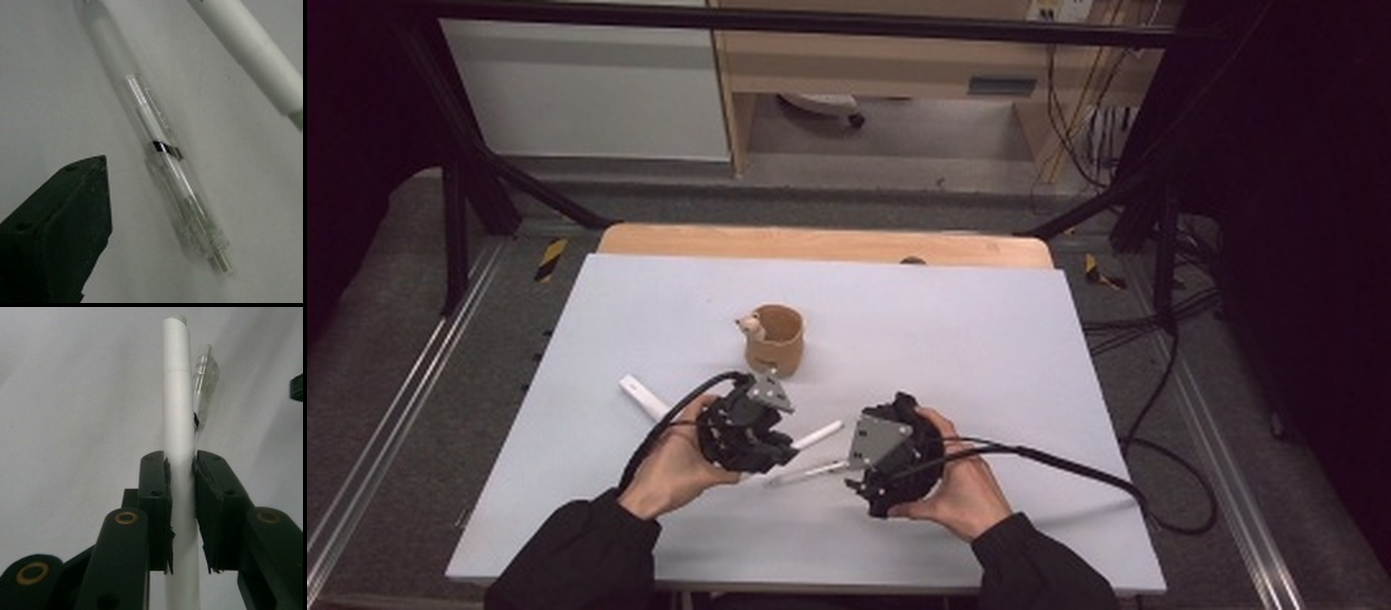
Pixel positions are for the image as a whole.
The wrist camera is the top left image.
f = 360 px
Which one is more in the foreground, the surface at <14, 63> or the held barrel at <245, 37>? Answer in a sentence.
The held barrel at <245, 37> sits closer.
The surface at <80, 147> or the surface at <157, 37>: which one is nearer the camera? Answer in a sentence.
That's the surface at <80, 147>.
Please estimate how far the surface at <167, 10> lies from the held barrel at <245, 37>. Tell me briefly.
Estimated: 9.3 centimeters.
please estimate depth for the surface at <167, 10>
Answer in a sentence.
The camera is 18.9 centimeters from the surface at <167, 10>.
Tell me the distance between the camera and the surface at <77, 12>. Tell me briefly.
Approximately 17.5 centimeters.
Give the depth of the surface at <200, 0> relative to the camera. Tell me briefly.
About 11.1 centimeters.
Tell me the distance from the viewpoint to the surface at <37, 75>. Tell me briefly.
16.1 centimeters or so.
